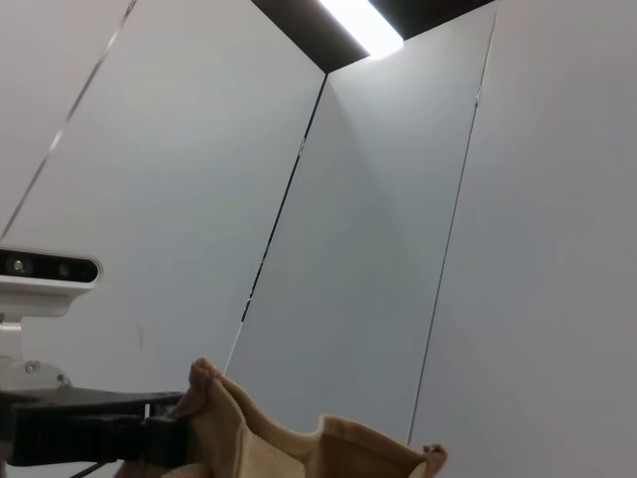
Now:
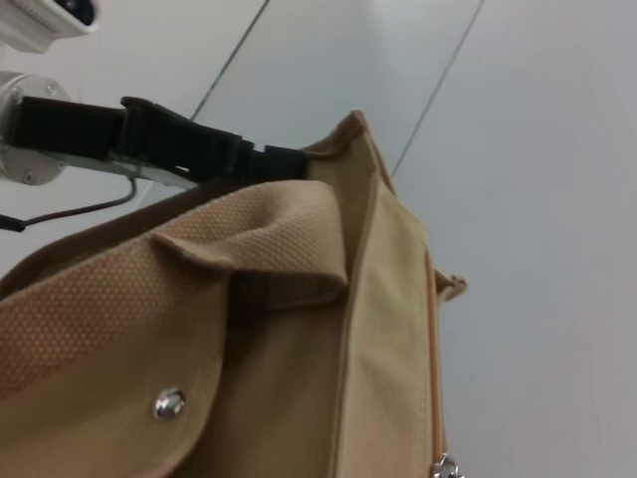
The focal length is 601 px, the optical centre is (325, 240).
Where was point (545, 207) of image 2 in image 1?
[588, 319]
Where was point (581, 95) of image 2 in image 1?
[587, 200]
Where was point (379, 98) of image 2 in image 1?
[404, 249]
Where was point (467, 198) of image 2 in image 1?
[510, 327]
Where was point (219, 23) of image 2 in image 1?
[252, 220]
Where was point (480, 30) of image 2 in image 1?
[477, 164]
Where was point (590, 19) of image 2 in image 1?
[573, 128]
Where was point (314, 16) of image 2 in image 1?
[331, 190]
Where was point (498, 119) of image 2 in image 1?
[516, 243]
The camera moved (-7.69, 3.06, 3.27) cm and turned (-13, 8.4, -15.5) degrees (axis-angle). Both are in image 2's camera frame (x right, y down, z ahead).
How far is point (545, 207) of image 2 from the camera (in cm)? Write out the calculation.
Match in image 1: (588, 319)
Lens distortion: small
With the camera's turn undone = (588, 319) rotated by (13, -8.4, 15.5) degrees = (476, 235)
Disparity in x = 476 - 545 = -69 px
Pixels from centre = 476 - 325 = 151 px
Depth = (focal length · move right - pixels from centre · move ahead) / disparity = (601 · (-7.69) - 151 · 3.27) / (-69) = (-4621.69 - 493.77) / (-69) = -5115.46 / (-69) = 74.1 cm
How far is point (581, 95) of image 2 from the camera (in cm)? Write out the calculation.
Match in image 1: (587, 200)
Lens distortion: small
With the camera's turn undone = (587, 200) rotated by (13, -8.4, 15.5) degrees = (513, 125)
Disparity in x = 513 - 581 = -68 px
Pixels from centre = 513 - 325 = 188 px
Depth = (focal length · move right - pixels from centre · move ahead) / disparity = (601 · (-7.69) - 188 · 3.27) / (-68) = (-4621.69 - 614.76) / (-68) = -5236.45 / (-68) = 77.0 cm
